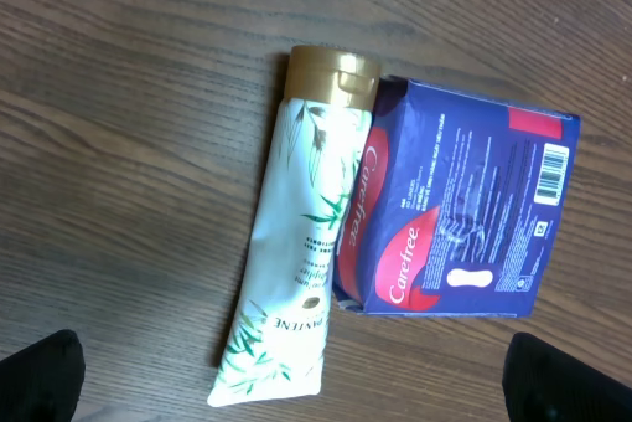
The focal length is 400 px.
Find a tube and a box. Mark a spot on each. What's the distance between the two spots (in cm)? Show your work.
Tube: at (305, 273), depth ≈ 20.9 cm
Box: at (454, 204), depth ≈ 20.6 cm
Gap across the image ≈ 8.4 cm
Depth gap = 20.9 − 20.6 = 0.3 cm
Total distance = √(gap across the image² + depth gap²) = √(8.4² + 0.3²) = 8.4 cm
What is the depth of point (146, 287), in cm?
23.6
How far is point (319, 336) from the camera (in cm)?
23.0
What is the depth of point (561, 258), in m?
0.308
